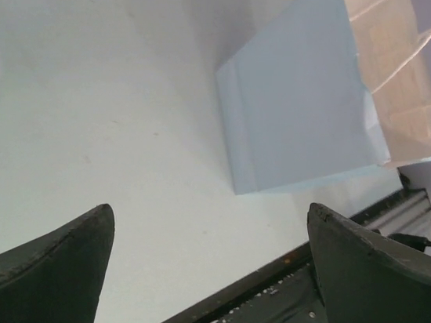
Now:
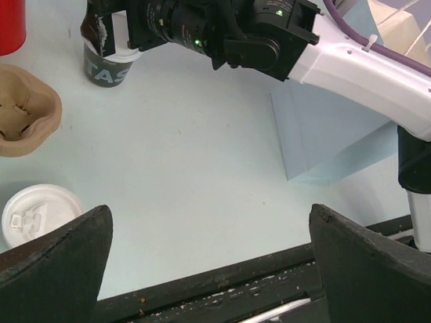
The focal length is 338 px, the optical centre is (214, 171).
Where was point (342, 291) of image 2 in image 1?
on the gripper
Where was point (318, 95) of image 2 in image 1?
[269, 98]
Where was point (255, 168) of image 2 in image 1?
[193, 188]
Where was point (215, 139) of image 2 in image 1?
[138, 158]
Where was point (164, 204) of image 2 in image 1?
hidden
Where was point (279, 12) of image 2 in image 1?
moved
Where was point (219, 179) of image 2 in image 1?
[146, 214]
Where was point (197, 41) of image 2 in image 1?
moved
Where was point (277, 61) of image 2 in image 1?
moved
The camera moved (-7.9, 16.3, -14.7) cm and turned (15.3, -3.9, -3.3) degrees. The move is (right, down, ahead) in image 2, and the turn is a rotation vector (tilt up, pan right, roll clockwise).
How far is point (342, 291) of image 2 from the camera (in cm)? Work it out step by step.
Match in image 1: it moves with the camera, so can't triangulate
Estimated depth ≈ 11.2 cm
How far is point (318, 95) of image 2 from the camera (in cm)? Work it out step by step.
Match in image 1: (269, 98)
Lens distortion: small
With the camera's turn undone = (269, 98) rotated by (-15.3, 3.9, 3.3) degrees = (293, 193)
Parallax in y = 193 − 95 = 98 px
Pixels from centre = 193 − 171 = 22 px
Depth = (focal length × move down − pixels from centre × move ahead) ÷ parallax = (338 × 16.3 − 22 × (-14.7)) ÷ 98 = (5509.4 − (-323.4)) ÷ 98 = 5832.8 ÷ 98 = 59.5 cm
